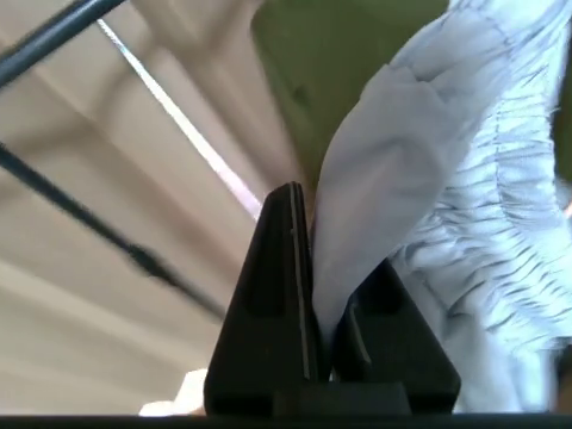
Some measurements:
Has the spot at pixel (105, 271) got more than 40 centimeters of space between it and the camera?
yes
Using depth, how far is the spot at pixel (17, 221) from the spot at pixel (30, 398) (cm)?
60.7 centimeters
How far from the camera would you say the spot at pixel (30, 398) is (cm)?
98.9 centimeters
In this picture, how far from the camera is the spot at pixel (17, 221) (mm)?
655 millimeters
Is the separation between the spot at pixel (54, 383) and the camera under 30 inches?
no
